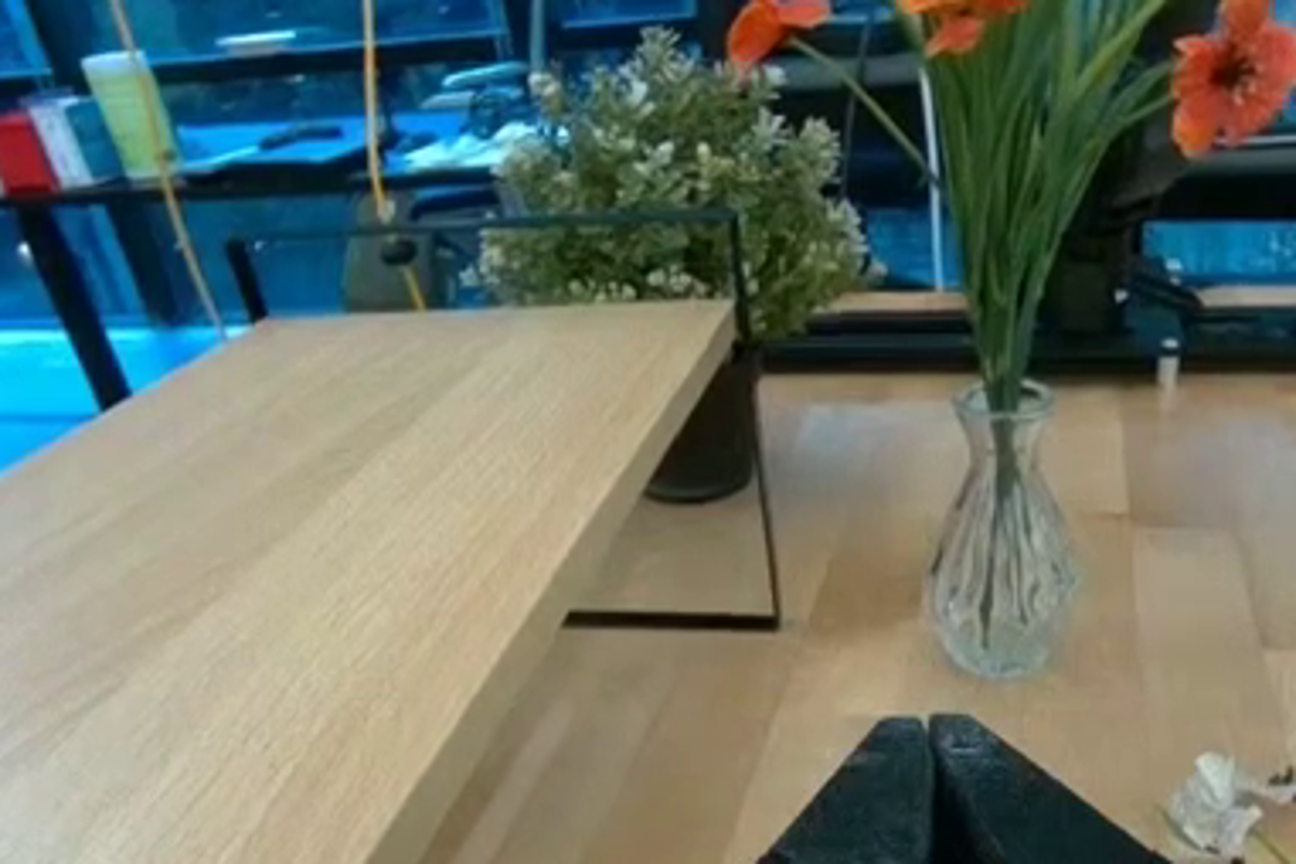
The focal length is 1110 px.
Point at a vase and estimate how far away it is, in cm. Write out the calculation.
Pixel: (1001, 586)
Edge pixels: (987, 674), (1036, 386)
Span in the image = √((1036 − 987)² + (674 − 386)²) = 292 px
Real span ≈ 11.8 cm
Depth = focal length × real span / span in the image = 1110 × 11.8 / 292 = 44.9 cm
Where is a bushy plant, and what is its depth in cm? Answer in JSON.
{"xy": [668, 141], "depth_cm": 48.7}
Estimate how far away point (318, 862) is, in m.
0.180
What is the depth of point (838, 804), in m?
0.085
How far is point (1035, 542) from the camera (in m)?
0.420
